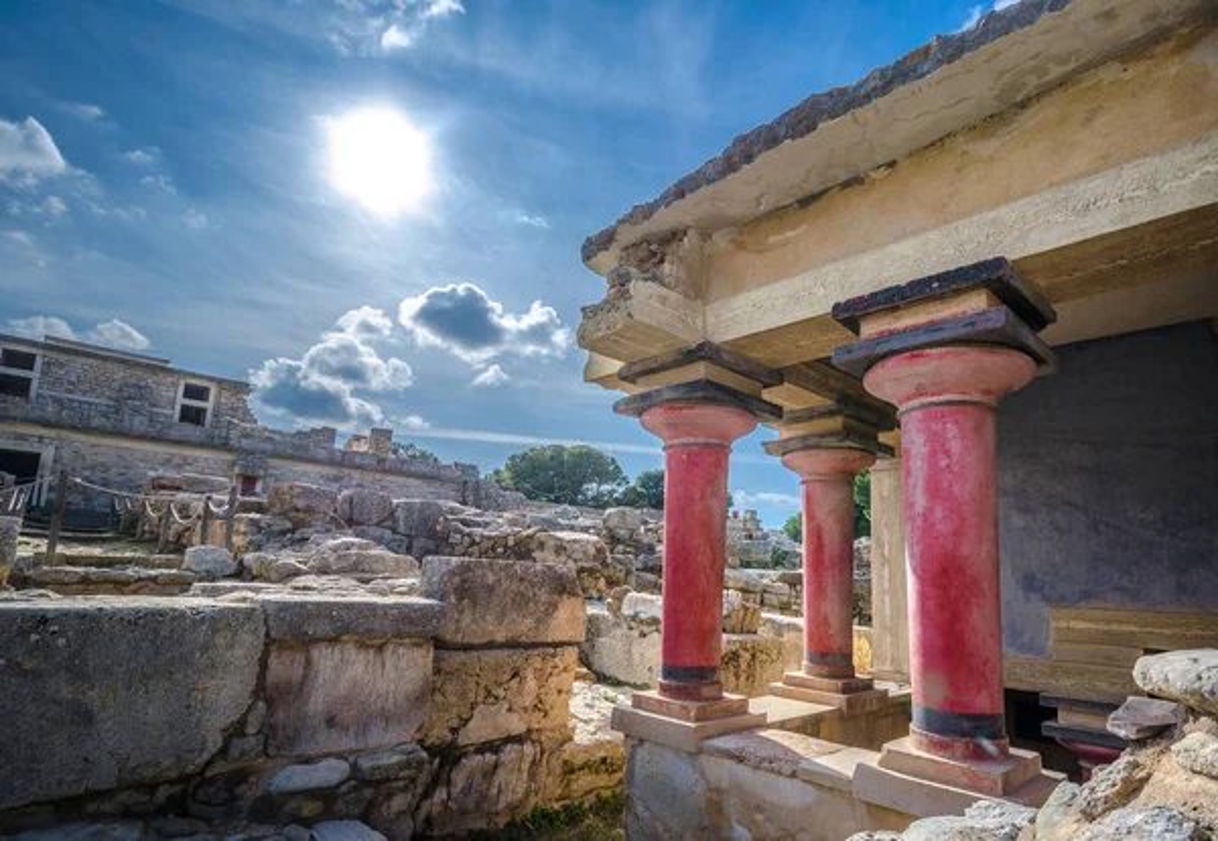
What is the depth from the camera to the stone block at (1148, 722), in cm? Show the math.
Edge pixels: (1106, 720), (1181, 720)
Physical size parallel to the image plane: about 18.4 cm
Size in the image = 1181 - 1106 = 75 px
Focal length: about 660 px
Depth = focal length * physical size / size in the image = 660 * 18.4 / 75 = 161.9 cm
